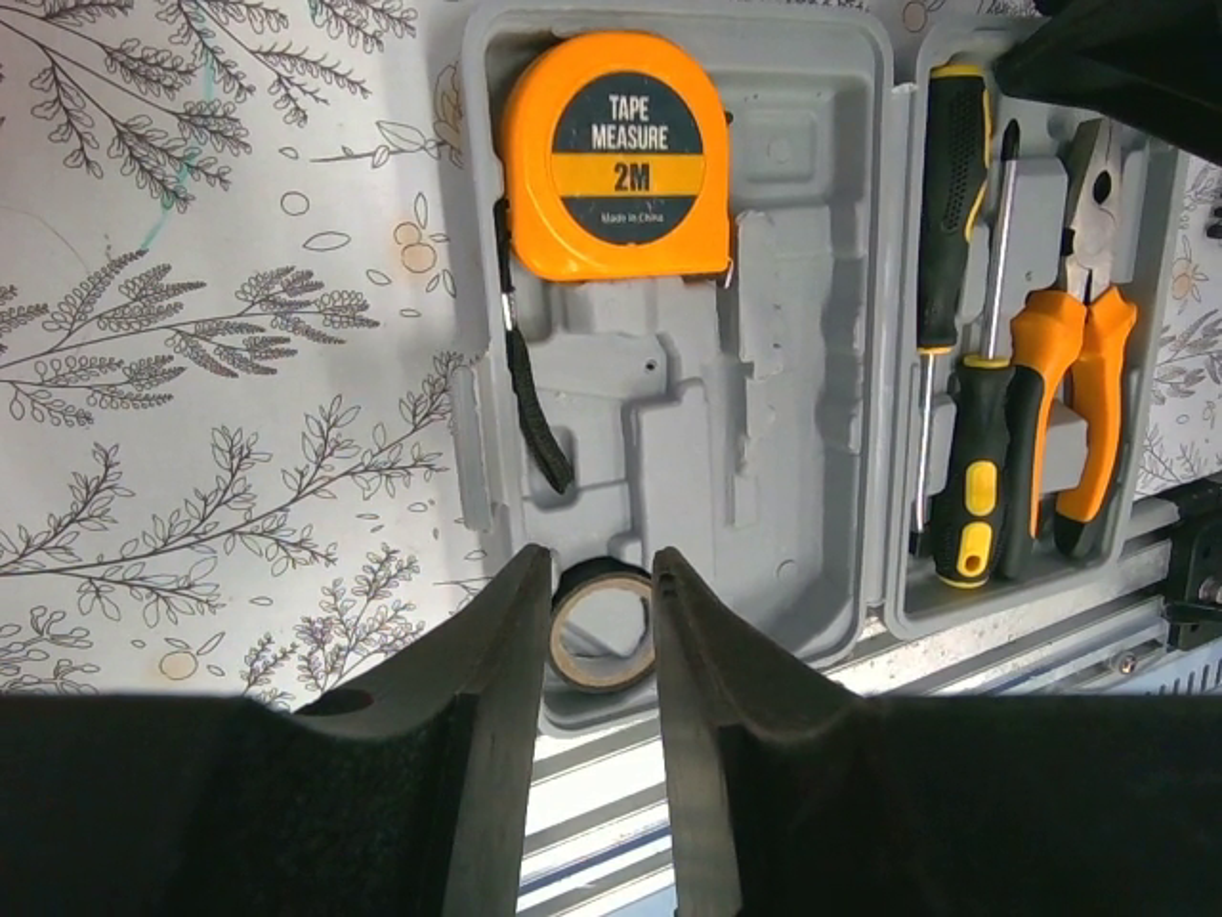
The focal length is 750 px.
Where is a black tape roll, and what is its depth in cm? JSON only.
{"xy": [596, 677], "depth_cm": 23.2}
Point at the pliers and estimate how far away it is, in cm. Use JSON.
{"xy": [1072, 329], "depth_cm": 25.4}
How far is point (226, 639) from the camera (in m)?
0.205
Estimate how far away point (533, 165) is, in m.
0.175
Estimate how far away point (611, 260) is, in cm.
18.8
